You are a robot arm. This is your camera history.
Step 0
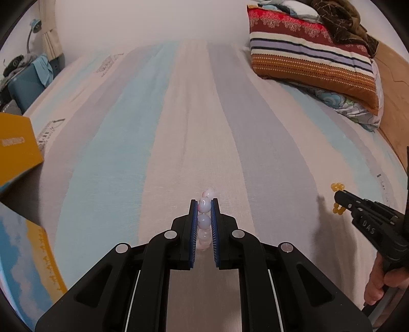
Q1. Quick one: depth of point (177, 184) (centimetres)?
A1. 22.5 centimeters

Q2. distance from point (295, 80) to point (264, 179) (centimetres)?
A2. 58.4 centimeters

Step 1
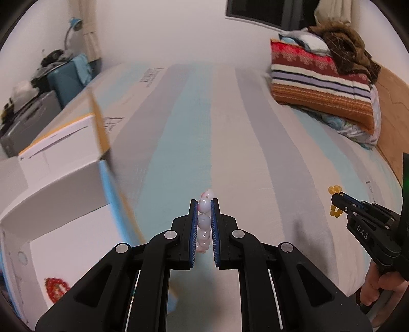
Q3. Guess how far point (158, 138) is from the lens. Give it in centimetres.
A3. 43.9 centimeters

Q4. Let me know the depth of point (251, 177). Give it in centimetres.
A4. 36.5 centimeters

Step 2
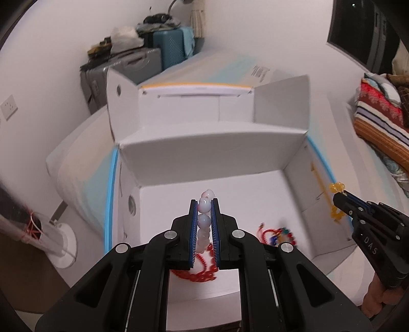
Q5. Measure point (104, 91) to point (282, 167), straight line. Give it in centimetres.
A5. 76.2 centimeters

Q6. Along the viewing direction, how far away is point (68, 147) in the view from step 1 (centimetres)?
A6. 32.9 centimeters

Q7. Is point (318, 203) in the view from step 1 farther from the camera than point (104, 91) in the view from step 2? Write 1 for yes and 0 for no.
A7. 0

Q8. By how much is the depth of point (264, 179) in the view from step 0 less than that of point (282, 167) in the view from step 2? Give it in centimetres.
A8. 9.6 centimeters

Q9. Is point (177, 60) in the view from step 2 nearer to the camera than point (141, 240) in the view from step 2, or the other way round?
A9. point (141, 240) in the view from step 2

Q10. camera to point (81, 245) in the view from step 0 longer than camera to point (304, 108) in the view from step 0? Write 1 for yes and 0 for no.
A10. 0

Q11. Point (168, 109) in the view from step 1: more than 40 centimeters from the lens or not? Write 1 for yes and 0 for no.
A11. 1

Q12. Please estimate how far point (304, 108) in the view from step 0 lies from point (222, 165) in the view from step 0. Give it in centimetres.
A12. 42.2 centimeters

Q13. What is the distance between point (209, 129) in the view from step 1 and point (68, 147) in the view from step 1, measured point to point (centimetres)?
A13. 44.6 centimeters

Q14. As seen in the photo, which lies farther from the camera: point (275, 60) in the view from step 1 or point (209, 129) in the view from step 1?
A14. point (275, 60) in the view from step 1

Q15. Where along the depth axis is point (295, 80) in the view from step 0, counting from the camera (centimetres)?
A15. 52.9 centimeters

